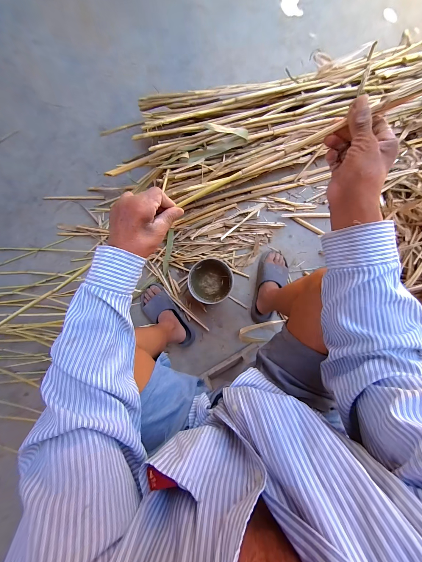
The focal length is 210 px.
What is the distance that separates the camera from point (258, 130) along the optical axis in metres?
0.756

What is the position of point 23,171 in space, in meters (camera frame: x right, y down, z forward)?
(-0.732, -0.430, 0.833)

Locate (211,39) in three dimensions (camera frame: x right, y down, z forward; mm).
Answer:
(1, -957, 844)

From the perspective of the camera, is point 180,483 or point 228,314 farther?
point 228,314

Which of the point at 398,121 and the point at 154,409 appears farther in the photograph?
the point at 398,121

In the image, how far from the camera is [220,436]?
1.038 feet

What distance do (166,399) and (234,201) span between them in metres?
0.693

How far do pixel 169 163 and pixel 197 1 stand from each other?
2.631ft

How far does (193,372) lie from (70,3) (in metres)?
1.543

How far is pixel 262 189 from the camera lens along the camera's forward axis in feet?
2.708

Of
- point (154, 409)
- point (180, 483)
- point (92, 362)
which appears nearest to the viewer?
point (180, 483)

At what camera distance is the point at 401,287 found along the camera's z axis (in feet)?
0.958

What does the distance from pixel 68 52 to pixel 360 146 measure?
1.238 meters

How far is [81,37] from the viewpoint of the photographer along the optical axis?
0.867m

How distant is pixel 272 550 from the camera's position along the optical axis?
18.1 cm

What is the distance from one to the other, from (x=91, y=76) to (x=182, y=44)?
394mm

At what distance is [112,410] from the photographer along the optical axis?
27.5cm

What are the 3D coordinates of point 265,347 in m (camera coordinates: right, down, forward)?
(0.136, 0.165, 0.528)

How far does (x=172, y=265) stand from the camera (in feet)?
2.714

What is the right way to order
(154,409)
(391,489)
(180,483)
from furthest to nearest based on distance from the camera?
(154,409), (180,483), (391,489)

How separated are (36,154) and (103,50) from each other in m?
0.520

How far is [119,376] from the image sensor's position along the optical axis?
298 millimetres

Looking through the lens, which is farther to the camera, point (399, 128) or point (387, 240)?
point (399, 128)
